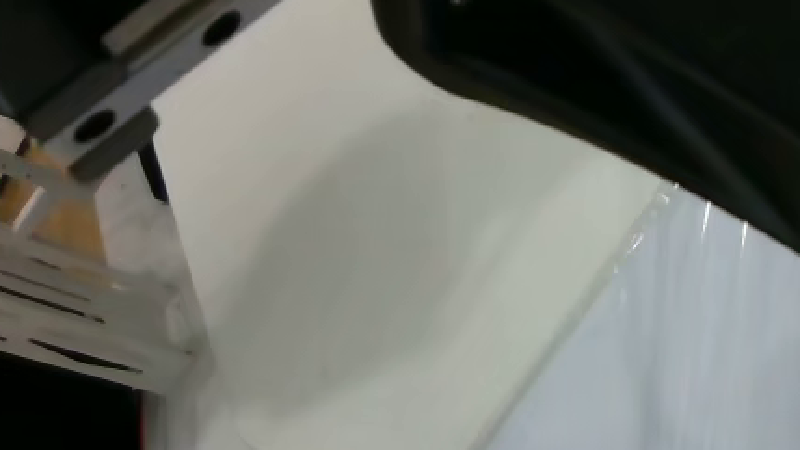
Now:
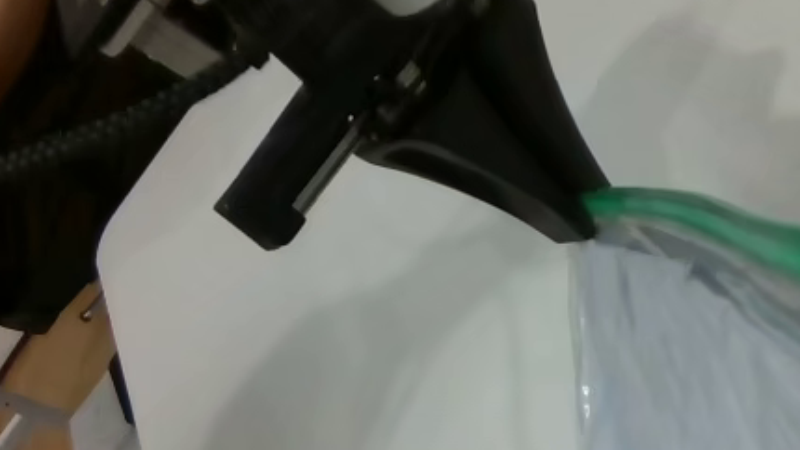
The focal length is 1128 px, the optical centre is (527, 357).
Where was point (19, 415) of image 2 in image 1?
[42, 188]
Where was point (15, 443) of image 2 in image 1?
[39, 217]
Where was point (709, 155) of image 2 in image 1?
out of view
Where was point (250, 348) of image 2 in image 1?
[293, 106]
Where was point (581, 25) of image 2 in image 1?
out of view
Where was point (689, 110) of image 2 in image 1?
out of view
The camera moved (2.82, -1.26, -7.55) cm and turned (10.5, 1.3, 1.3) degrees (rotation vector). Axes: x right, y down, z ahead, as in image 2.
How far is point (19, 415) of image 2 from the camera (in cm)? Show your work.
Match in image 1: (42, 188)
Lens distortion: small
With the camera's turn undone = (42, 188) rotated by (-10.5, -1.3, -1.3) degrees = (15, 407)
Shift in y = 407 - 415 = -8 px, too small to triangulate
Depth by eye ≈ 149.2 cm
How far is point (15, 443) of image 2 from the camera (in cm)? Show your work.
Match in image 1: (39, 217)
Lens distortion: small
With the camera's turn undone = (39, 217) rotated by (-10.5, -1.3, -1.3) degrees = (10, 436)
Shift in y = 436 - 443 = -7 px, too small to triangulate
Depth by eye ≈ 149.8 cm
